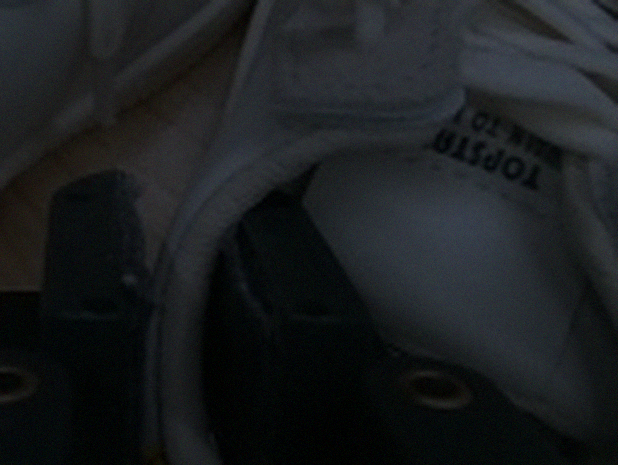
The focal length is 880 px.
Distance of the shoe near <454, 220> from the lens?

Estimated at 10.4 cm.

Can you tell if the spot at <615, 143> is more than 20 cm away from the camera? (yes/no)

no

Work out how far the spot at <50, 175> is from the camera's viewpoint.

Its depth is about 14.8 cm.

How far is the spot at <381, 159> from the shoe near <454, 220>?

Estimated: 1.0 cm.

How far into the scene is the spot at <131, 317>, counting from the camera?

The camera is 8.1 cm from the spot at <131, 317>.

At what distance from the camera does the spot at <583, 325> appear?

10.4 cm from the camera.

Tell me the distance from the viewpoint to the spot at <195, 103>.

Roughly 16.0 cm.

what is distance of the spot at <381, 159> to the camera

10.4 cm, roughly.

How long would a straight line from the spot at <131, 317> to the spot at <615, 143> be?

About 5.7 cm apart.

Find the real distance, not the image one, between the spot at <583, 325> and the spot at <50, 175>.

Just about 8.8 cm.

